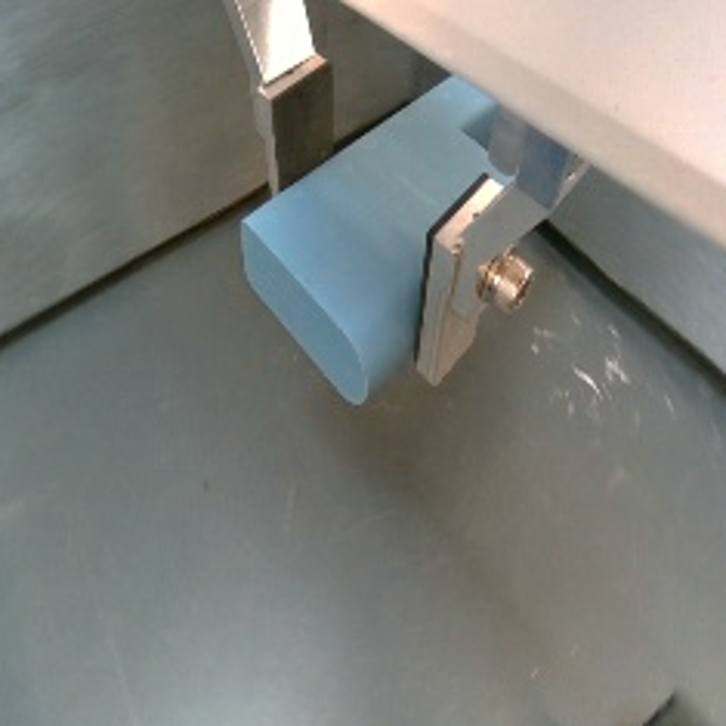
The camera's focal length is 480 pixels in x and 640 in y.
Q1. Is the camera closer to the spot at (668, 186) than to the spot at (603, 415)? Answer yes or no.
A1. Yes.

Q2. The spot at (603, 415) is how far from the spot at (579, 619) (meters)? A rough figure will do.
A2. Approximately 0.07 m.

Q3. What's the depth of the spot at (684, 545) in this frame (meters)? A rough figure will do.
A3. Approximately 0.19 m.

Q4. So how far is the spot at (668, 424) from the spot at (668, 186) (meters)? A rough figure will do.
A4. Approximately 0.18 m.

Q5. Depth of the spot at (220, 486) from the viewer (meters)? A rough figure will do.
A5. Approximately 0.20 m.

Q6. Is the distance from the camera to the spot at (579, 619) greater than the distance to the spot at (668, 424)? Answer yes or no.
A6. No.

Q7. How far away does the spot at (406, 47) sit from the point where this was shot (meters)? A rough figure will do.
A7. Approximately 0.31 m.

Q8. Say how far the spot at (684, 545) is from the spot at (406, 47). [meters] A rough figure will do.
A8. Approximately 0.26 m.

